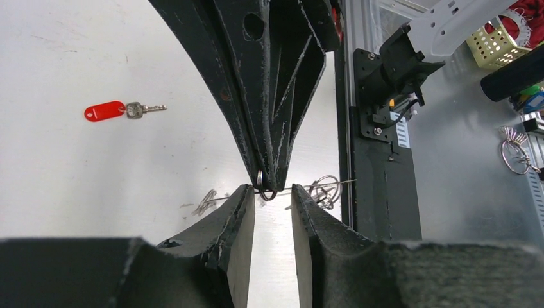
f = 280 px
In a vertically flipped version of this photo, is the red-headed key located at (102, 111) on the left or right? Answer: left
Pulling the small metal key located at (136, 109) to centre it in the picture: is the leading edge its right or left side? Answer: right
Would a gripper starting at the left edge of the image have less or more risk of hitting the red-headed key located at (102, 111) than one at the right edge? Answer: more
